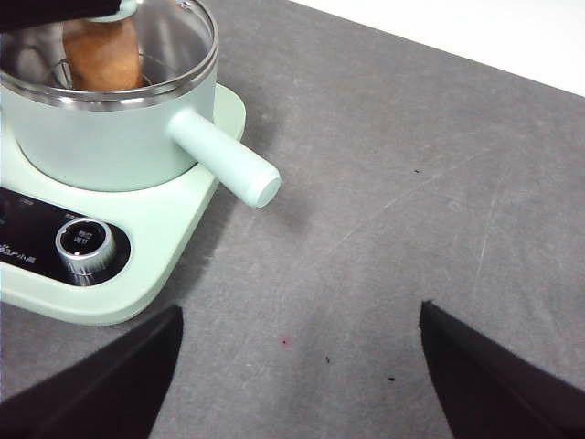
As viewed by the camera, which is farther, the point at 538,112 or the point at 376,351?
the point at 538,112

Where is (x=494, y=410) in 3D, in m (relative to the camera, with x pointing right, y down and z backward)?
(0.039, 0.038, -0.082)

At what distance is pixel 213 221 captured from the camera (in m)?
0.383

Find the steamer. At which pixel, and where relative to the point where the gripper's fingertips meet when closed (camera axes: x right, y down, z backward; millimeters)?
(90,129), offset (-134, -86, -142)

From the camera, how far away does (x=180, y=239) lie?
0.304 metres

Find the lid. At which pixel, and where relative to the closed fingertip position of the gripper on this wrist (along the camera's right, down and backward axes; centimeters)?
(179,26), offset (-9.3, -17.6, -19.4)

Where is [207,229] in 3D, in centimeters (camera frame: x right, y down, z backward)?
(-8.4, 1.0, -37.8)

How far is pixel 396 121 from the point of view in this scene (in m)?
0.528

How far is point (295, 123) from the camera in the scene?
487mm

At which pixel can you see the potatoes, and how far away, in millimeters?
(101, 49), 282 millimeters

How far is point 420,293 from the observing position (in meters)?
0.383

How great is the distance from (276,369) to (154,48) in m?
0.271

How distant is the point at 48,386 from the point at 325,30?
634 millimetres

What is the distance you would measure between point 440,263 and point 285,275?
0.157m

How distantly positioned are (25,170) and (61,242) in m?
0.089

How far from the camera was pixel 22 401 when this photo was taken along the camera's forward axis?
0.073 m

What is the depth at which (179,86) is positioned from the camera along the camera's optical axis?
0.271 metres

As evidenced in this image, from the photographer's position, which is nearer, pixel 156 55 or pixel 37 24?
pixel 37 24

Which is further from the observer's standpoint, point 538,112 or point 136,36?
point 538,112

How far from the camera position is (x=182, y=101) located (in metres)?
0.279
